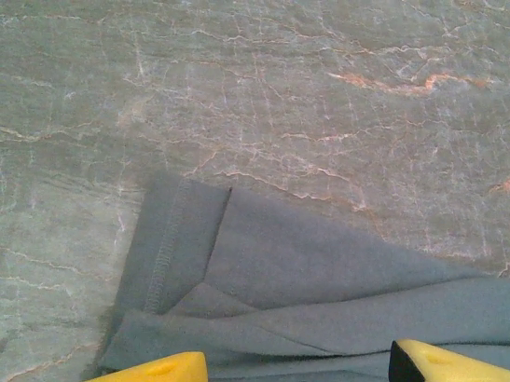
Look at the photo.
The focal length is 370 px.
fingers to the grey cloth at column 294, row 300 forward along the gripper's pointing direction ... 11.0 cm
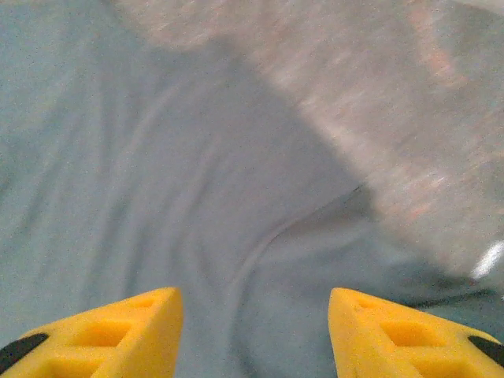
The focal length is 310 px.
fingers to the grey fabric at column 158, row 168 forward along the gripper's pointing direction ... 20.4 cm
